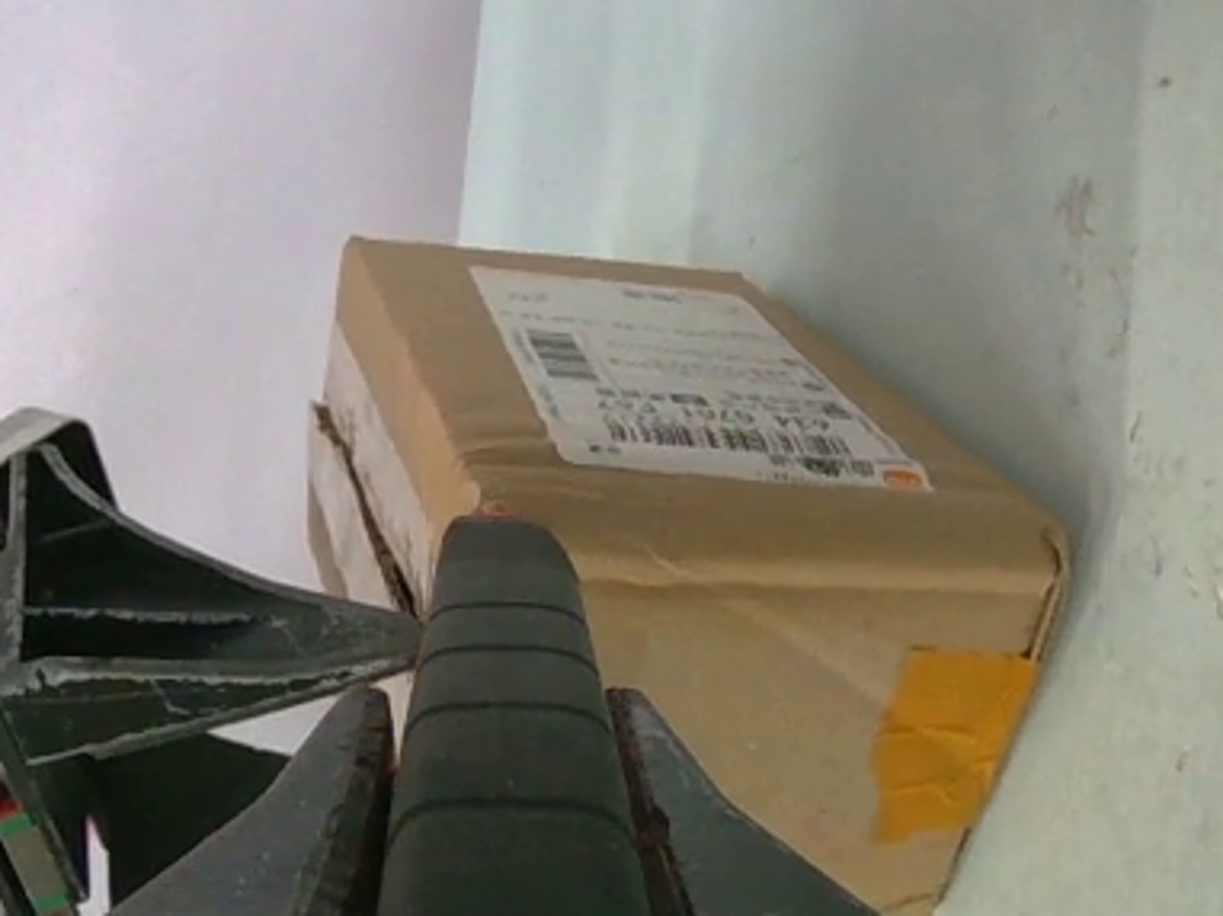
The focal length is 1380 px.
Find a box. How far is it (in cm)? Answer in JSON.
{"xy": [818, 565], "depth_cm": 24.4}
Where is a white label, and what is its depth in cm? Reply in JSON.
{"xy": [667, 379], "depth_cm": 29.2}
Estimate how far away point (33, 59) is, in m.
0.743
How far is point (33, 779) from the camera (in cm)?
26.5
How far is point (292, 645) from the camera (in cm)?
27.9
